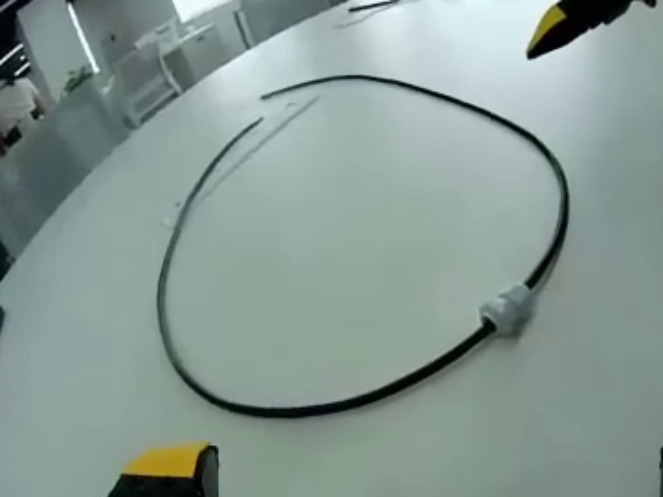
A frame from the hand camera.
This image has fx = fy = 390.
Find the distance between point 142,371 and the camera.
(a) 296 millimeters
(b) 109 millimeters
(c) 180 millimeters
(a) 296 millimeters

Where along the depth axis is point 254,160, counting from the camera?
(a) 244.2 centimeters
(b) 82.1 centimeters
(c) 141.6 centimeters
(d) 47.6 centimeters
(d) 47.6 centimeters

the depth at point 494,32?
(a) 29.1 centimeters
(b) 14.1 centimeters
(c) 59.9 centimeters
(c) 59.9 centimeters

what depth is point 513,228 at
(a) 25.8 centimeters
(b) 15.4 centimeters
(a) 25.8 centimeters

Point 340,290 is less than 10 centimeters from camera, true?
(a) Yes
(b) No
(b) No

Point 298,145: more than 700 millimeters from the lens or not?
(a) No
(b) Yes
(a) No

